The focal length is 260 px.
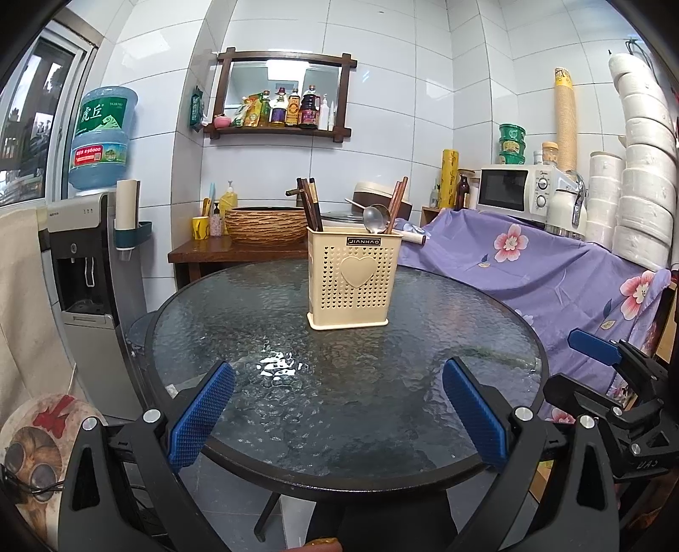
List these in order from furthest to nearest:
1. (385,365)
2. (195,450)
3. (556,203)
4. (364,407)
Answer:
1. (556,203)
2. (385,365)
3. (364,407)
4. (195,450)

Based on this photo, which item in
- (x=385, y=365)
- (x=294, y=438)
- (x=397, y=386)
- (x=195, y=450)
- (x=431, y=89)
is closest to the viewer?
(x=195, y=450)

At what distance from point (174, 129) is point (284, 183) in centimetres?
66.7

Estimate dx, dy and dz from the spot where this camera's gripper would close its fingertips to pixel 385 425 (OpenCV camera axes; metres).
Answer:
(0.048, 0.108, 0.108)

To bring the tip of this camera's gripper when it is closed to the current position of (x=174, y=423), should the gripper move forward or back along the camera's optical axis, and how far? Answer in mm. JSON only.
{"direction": "back", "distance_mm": 64}

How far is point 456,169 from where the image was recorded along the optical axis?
1.27m

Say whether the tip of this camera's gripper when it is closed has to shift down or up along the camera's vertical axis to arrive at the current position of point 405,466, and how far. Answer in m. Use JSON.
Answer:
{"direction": "down", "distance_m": 0.127}

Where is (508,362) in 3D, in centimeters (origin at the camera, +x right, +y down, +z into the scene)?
(27.1, 12.3, 34.2)

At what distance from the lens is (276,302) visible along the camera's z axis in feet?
1.69

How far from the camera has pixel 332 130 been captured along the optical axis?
1188 mm

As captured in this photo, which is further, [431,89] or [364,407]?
[431,89]

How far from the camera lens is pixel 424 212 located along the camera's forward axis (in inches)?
58.89

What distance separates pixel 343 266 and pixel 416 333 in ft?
0.57

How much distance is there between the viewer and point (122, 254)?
663mm

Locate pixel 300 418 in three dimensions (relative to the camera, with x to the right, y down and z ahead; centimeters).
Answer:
(-4.0, 13.5, 24.0)

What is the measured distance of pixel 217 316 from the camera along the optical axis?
0.43 metres

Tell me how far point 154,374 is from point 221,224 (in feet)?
3.41

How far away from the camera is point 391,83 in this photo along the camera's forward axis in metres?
1.19

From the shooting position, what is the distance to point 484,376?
1.034 feet

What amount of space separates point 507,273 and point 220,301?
897 millimetres

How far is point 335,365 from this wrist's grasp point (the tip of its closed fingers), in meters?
0.22

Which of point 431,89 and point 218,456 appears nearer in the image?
point 218,456

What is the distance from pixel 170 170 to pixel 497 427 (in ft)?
3.71

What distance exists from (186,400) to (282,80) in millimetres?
1568

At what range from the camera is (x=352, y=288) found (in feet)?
1.34

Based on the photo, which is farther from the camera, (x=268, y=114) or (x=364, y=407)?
(x=268, y=114)

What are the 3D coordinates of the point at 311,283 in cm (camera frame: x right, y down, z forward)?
(-4.3, -0.5, 40.0)
